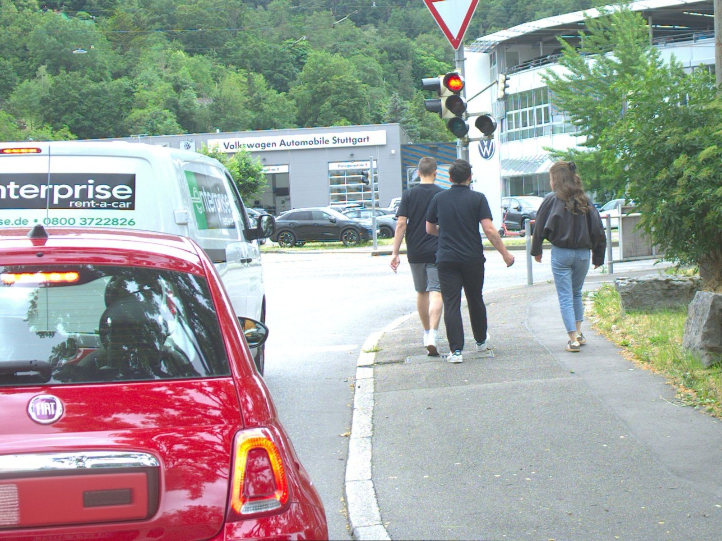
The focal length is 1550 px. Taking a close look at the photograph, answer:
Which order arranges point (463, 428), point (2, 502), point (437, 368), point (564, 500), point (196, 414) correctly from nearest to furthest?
point (2, 502) < point (196, 414) < point (564, 500) < point (463, 428) < point (437, 368)

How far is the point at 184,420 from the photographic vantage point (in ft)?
14.0

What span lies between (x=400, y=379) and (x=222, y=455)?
27.2ft

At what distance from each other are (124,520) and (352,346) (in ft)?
40.9

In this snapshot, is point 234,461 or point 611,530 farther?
point 611,530

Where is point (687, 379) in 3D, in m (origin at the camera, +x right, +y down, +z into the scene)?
(2.32, 0.78, 11.00)

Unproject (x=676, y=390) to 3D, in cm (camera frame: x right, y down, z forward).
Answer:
(222, 84, 1089)

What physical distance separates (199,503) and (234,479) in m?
0.14

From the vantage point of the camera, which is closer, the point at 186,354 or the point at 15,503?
the point at 15,503

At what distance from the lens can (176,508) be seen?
413cm

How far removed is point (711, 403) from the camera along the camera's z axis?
33.3ft

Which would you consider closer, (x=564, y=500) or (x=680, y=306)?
(x=564, y=500)

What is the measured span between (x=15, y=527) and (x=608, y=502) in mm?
4104

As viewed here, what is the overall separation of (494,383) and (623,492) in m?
4.16

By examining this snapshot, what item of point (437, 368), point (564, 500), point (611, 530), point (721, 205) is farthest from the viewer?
point (721, 205)

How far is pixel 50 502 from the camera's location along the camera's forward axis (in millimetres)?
4028

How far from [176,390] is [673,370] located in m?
7.98

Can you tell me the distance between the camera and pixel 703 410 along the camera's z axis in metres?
9.97

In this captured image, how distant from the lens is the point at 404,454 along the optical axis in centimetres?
921

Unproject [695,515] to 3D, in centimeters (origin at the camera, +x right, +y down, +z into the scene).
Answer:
(156, 114, 720)

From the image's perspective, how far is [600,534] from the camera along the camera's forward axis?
683 centimetres

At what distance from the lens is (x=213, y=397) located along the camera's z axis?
4.39 m

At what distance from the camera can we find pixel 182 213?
9174mm
